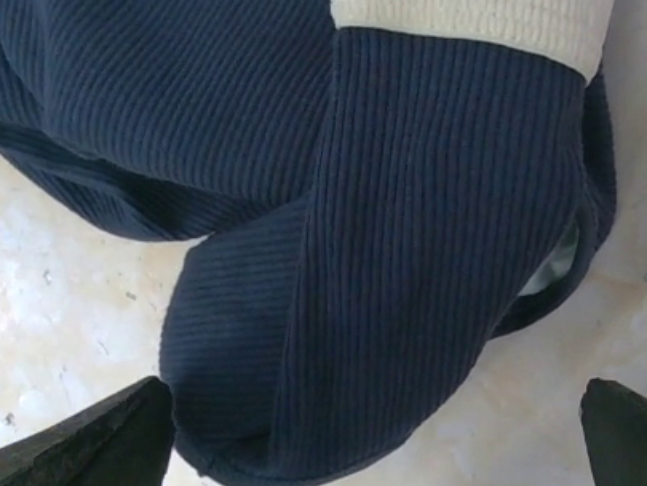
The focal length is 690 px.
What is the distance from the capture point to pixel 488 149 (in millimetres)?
120

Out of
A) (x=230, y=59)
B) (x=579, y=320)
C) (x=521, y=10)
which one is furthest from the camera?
(x=579, y=320)

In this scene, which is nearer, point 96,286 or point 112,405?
point 112,405

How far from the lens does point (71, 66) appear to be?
0.498 feet

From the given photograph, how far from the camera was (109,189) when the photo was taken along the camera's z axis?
187mm

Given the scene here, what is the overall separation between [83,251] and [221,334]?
80 millimetres

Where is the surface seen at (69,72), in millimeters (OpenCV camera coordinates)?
(-52, -35, 152)

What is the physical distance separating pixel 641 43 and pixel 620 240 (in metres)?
0.045

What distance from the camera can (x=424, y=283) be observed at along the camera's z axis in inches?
5.06

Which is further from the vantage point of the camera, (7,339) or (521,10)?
(7,339)

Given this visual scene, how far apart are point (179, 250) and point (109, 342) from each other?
0.039 m

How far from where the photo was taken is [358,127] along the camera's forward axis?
12.7cm

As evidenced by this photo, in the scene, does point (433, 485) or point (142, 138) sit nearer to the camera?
point (142, 138)

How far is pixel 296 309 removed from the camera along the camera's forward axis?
5.37 inches

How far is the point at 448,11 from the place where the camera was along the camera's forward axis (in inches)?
4.72

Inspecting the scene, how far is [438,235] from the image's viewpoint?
0.126m

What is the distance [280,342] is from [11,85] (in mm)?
92

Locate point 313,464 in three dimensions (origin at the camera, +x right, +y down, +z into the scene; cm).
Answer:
(-0.2, 4.5, 13.9)

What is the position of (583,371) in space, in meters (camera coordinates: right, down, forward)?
(0.066, 0.032, 0.167)

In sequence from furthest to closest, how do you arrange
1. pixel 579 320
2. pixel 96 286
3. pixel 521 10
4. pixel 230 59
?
pixel 96 286, pixel 579 320, pixel 230 59, pixel 521 10

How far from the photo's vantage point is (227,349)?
150mm

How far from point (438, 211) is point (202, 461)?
0.239 ft

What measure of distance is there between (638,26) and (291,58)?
0.079m
